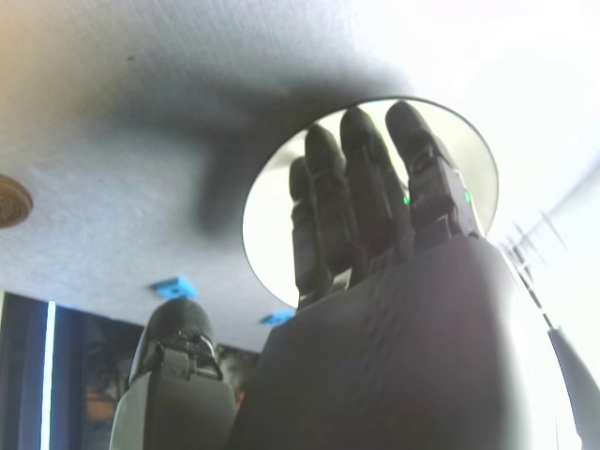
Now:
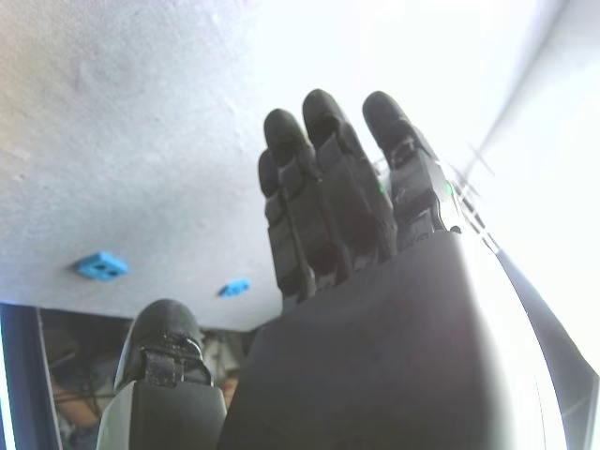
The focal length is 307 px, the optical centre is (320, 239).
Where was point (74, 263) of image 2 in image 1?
[154, 285]
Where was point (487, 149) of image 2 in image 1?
[555, 218]
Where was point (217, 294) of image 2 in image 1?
[261, 321]
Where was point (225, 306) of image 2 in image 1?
[264, 330]
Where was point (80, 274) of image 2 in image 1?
[155, 294]
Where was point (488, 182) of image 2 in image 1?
[551, 251]
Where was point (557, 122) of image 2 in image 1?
out of view
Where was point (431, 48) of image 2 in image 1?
[532, 128]
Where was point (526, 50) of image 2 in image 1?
out of view
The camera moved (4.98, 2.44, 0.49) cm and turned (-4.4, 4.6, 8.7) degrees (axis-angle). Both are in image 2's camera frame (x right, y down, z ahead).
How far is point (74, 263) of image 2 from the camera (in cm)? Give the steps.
Match in image 1: (154, 285)
Lens distortion: small
Corrected for the turn = (154, 285) rotated by (4.4, -4.6, -8.7) degrees = (131, 290)
Shift in x = 131 - 74 = 57 px
Pixels from centre = 131 - 320 = -189 px
Depth = (focal length · move right - pixels from centre · move ahead) / shift = (307 · 4.98 - (-189) · 0.49) / 57 = (1528.86 - (-92.61)) / 57 = 1621.47 / 57 = 28.4 cm
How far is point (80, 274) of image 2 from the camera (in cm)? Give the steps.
Match in image 1: (155, 294)
Lens distortion: small
Corrected for the turn = (155, 294) rotated by (4.4, -4.6, -8.7) degrees = (133, 299)
Shift in x = 133 - 80 = 53 px
Pixels from centre = 133 - 320 = -187 px
Depth = (focal length · move right - pixels from centre · move ahead) / shift = (307 · 4.98 - (-187) · 0.49) / 53 = (1528.86 - (-91.63)) / 53 = 1620.49 / 53 = 30.6 cm
